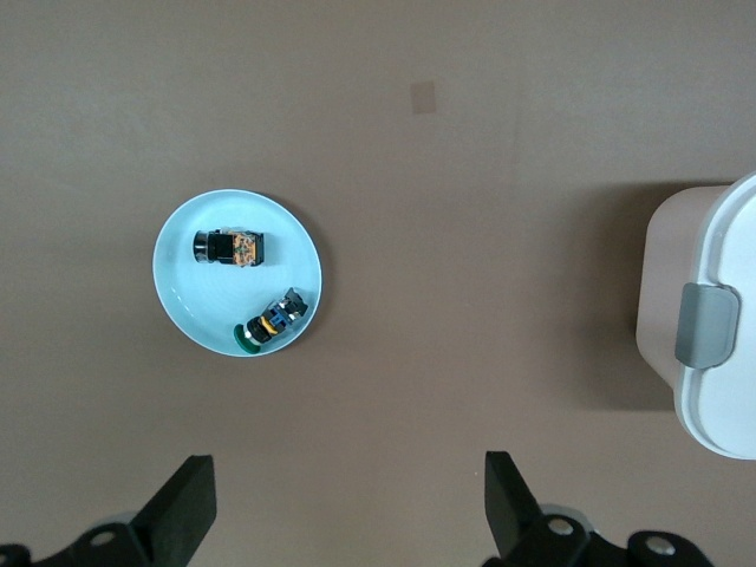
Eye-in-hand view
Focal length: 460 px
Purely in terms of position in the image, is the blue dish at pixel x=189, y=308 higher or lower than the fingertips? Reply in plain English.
The blue dish at pixel x=189, y=308 is higher in the image.
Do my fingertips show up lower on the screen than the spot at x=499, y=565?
No.
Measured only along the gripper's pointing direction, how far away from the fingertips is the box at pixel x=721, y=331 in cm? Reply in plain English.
17.9 centimetres or so.
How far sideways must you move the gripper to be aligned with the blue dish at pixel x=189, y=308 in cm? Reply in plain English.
From here, 20.8 centimetres to the left.
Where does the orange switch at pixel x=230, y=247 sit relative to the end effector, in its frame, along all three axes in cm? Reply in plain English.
It needs 14.6 centimetres to the left, 7.7 centimetres up and 31.6 centimetres forward.
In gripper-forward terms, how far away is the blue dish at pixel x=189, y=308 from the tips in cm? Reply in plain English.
35.6 centimetres ahead.
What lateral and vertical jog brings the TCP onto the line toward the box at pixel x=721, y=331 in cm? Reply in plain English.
Move 26.5 centimetres to the right and 1.5 centimetres up to align with the box at pixel x=721, y=331.
